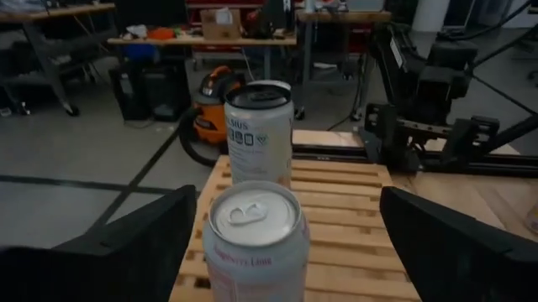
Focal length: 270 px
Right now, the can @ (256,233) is 4.9 centimeters from the gripper tips.
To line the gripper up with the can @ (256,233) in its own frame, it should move 1.8 centimeters left and 3.6 centimeters down.
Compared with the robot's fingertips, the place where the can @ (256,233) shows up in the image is lower.
